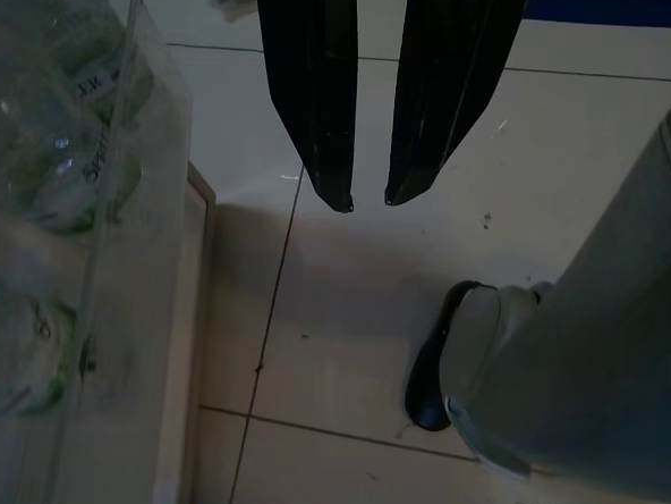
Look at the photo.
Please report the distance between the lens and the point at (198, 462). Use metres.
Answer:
Roughly 0.560 metres from the viewpoint.
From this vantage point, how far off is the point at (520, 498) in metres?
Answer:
Roughly 0.528 metres.
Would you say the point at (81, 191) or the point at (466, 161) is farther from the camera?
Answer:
Farther: the point at (466, 161)
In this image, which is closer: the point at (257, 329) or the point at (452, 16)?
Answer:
The point at (452, 16) is closer to the camera.
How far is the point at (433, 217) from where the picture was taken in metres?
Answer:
About 0.618 metres from the camera.
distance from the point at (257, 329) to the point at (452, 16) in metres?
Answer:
Best guess: 0.557 metres.
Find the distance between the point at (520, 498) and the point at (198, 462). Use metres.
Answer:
Around 0.394 metres, point to point.
